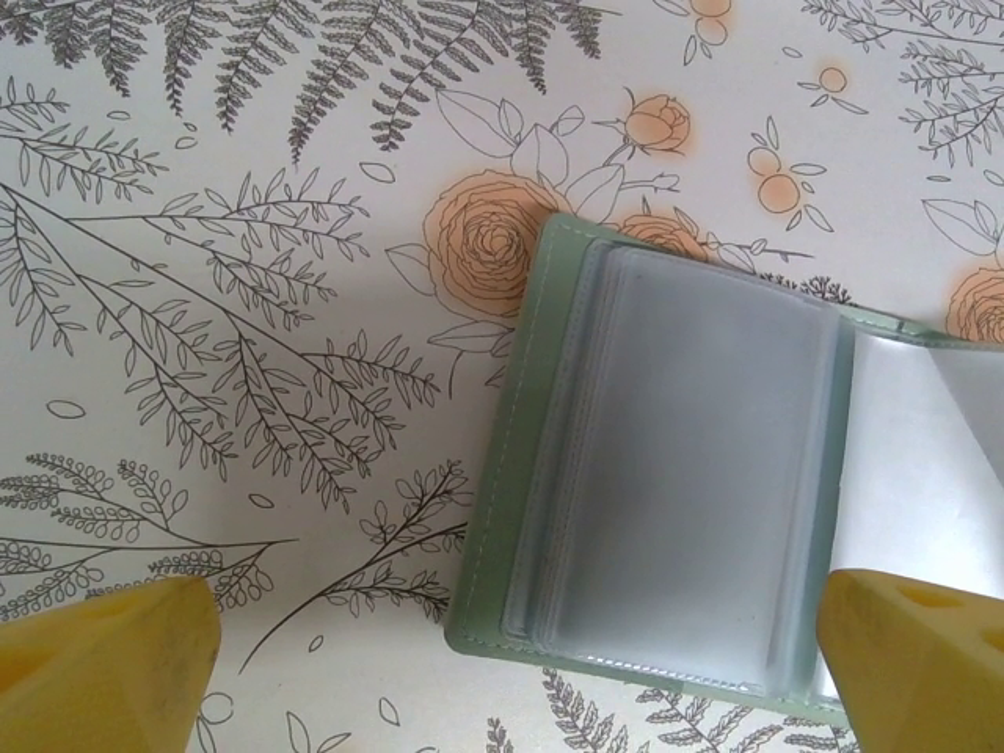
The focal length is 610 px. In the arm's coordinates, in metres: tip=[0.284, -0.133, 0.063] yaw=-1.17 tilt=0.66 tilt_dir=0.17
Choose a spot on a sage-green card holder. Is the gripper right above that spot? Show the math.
Sage-green card holder: at (716, 438)
Where the gripper would land: (484, 569)
Gap right in the image ≈ 0.055 m
Gap up in the image ≈ 0.029 m
Image right, in the arm's axes = (cos(yaw), sin(yaw)) = (cos(-1.17), sin(-1.17)) = (0.390, -0.921)
Image up, in the arm's axes = (-sin(yaw), cos(yaw)) = (0.921, 0.390)
Move = gap right * image right + gap up * image up = 0.055 * (0.390, -0.921) + 0.029 * (0.921, 0.390) = (0.048, -0.039) m
New position = tip + move = (0.284, -0.133) + (0.048, -0.039) = (0.332, -0.172) m
Distance to move = sqrt(0.048^2 + (-0.039)^2) = 0.062 m
Lined up (within 0.02 m)? 0.062 >= 0.02, so no
